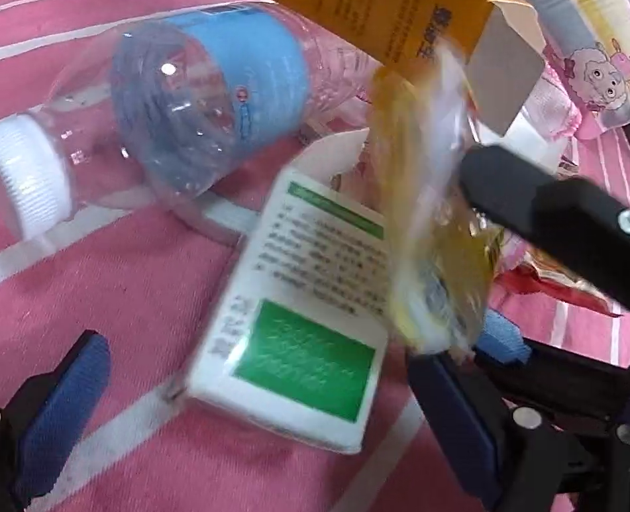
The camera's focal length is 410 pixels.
What's the camera's distance to the point at (x=76, y=304) in cm? Round it. Tell me briefly. Measured from the camera, the point at (x=76, y=304) is 11 cm away.
What's the camera's distance to the point at (x=585, y=321) in cm? Round it. Tell me briefly. Measured from the camera, the point at (x=585, y=321) is 23 cm away.
What's the camera's distance to the point at (x=55, y=412) in cm? Round it. Tell me briefly. Measured from the camera, the point at (x=55, y=412) is 7 cm away.
What's the camera's distance to the point at (x=523, y=320) in cm? Round it. Tell me briefly. Measured from the camera, the point at (x=523, y=320) is 20 cm away.
What's the camera's distance to the point at (x=110, y=458) in cm? Round it. Tell me briefly. Measured from the camera, the point at (x=110, y=458) is 9 cm away.
What's the camera's distance to the point at (x=10, y=106) in cm? Round it. Tell me briefly. Measured from the camera, the point at (x=10, y=106) is 13 cm away.
If I drew a straight line from the point at (x=585, y=321) to the point at (x=110, y=458), how long would it be in cm? Round it. Tell me briefly. Measured point to point, the point at (x=585, y=321) and the point at (x=110, y=458) are 28 cm apart.
